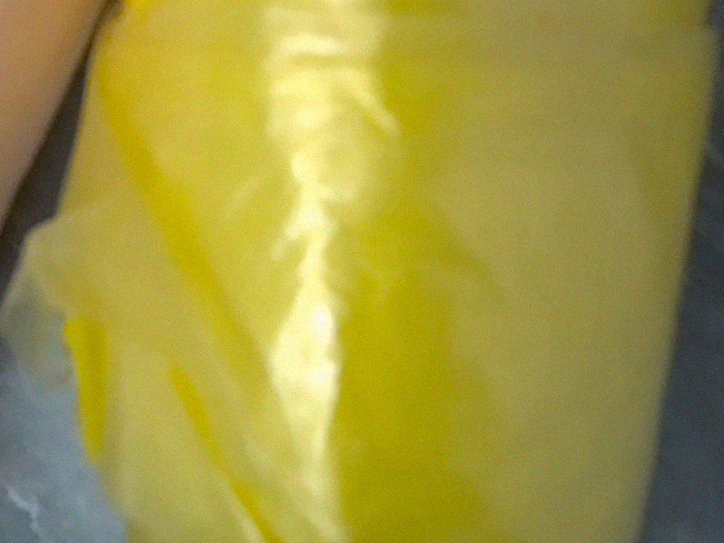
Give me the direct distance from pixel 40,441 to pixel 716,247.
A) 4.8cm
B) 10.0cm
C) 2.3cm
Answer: B
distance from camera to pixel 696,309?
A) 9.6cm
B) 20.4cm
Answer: A
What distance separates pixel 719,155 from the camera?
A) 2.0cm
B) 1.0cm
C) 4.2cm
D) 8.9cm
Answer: D
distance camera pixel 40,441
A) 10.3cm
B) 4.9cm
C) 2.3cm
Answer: A
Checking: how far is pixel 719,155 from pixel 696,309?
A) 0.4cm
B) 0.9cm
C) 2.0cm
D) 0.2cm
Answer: C
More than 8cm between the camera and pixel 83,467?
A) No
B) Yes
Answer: B
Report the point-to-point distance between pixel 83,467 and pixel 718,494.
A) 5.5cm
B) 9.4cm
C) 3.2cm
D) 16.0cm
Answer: B
